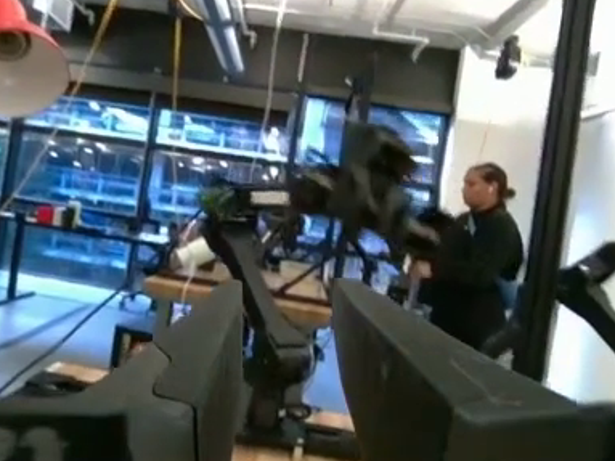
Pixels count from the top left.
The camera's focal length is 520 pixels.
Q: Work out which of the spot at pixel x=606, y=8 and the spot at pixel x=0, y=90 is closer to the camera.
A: The spot at pixel x=0, y=90.
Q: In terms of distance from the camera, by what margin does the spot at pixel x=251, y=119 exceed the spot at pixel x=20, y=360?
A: ~6.1 feet.
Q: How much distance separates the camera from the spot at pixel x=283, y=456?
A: ~2.5 feet.
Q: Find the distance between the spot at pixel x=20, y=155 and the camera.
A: ~15.2 feet.
